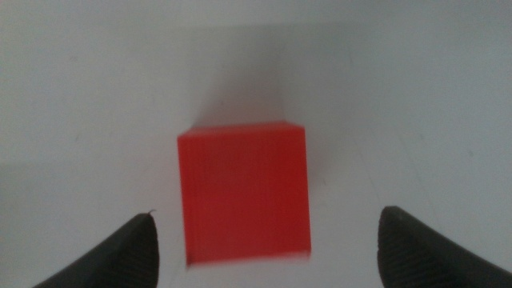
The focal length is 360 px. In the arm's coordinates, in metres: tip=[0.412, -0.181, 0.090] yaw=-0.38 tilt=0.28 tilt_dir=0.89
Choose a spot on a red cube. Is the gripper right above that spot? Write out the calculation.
Red cube: pixel (244, 173)
Going straight down, the gripper lands at: (262, 207)
Error right in the image ~ -0.007 m
Error up in the image ~ 0.014 m
Image right, in the arm's axes = (cos(yaw), sin(yaw)) = (cos(-0.38), sin(-0.38)) = (0.929, -0.371)
Image up, in the arm's axes = (-sin(yaw), cos(yaw)) = (0.371, 0.929)
Move = error right * image right + error up * image up = -0.007 * (0.929, -0.371) + 0.014 * (0.371, 0.929) = (-0.001, 0.016) m
New position = tip + move = (0.412, -0.181) + (-0.001, 0.016) = (0.411, -0.165) m
Distance to move = sqrt((-0.001)**2 + 0.016**2) = 0.016 m
Lined up (within 0.02 m)? 0.016 < 0.02, so yes
